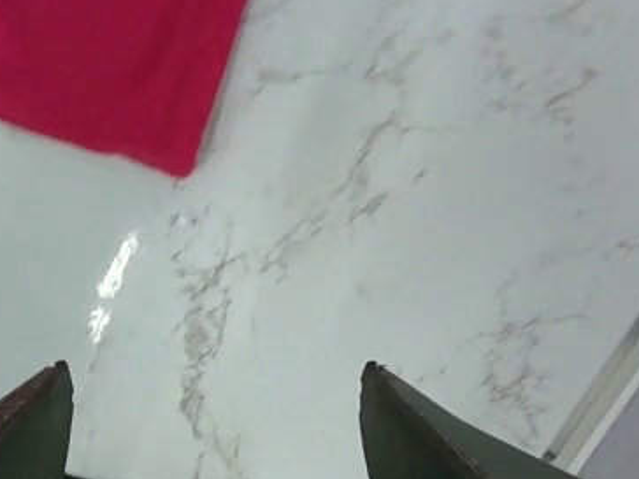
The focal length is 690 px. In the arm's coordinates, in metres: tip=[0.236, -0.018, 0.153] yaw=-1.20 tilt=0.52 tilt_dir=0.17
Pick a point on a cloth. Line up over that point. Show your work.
Cloth: pixel (60, 0)
Going straight down, the gripper lands at: (177, 221)
Offset right in the image ≈ -0.039 m
Offset up in the image ≈ 0.084 m
Image right, in the arm's axes = (cos(yaw), sin(yaw)) = (cos(-1.20), sin(-1.20)) = (0.362, -0.932)
Image up, in the arm's axes = (-sin(yaw), cos(yaw)) = (0.932, 0.362)
Move = offset right × image right + offset up × image up = -0.039 × (0.362, -0.932) + 0.084 × (0.932, 0.362) = (0.064, 0.067) m
Target = tip + move = (0.236, -0.018) + (0.064, 0.067) = (0.300, 0.049) m
Length of the move = √(0.064² + 0.067²) = 0.093 m
Lined up before the move (within 0.02 m)? 0.093 ≥ 0.02, so no
